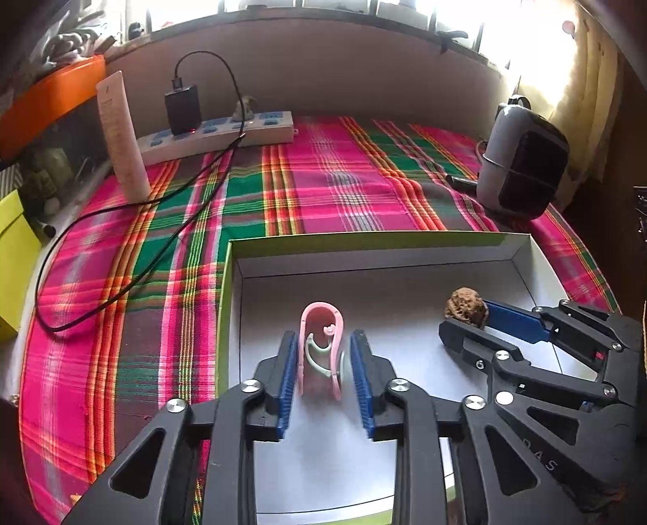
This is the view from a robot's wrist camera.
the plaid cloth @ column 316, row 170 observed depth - 24.9 cm.
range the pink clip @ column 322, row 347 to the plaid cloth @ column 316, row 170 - 19.4 cm.
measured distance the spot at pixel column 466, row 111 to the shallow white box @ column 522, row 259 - 48.6 cm.
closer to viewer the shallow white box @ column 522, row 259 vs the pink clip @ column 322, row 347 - The pink clip.
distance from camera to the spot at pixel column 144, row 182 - 20.2 cm.
